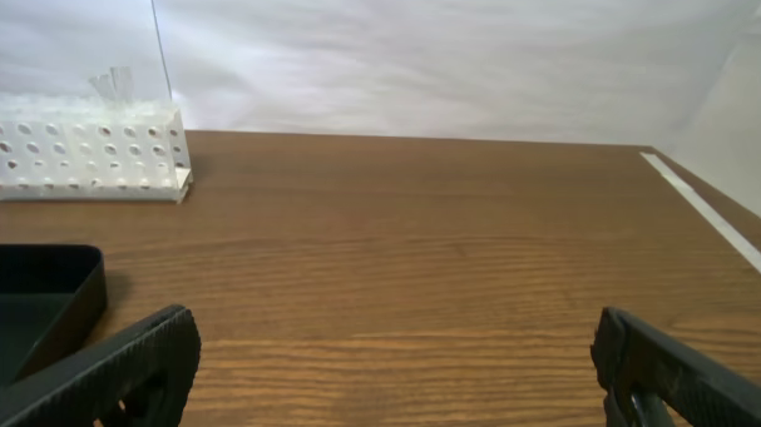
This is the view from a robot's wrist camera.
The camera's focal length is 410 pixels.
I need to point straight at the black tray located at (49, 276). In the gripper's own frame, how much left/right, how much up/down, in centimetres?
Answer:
left: 26.2 centimeters, down: 11.8 centimeters
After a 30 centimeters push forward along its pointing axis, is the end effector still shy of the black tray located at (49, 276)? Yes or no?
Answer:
no
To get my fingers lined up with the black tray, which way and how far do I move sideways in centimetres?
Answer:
left: 26.2 centimeters
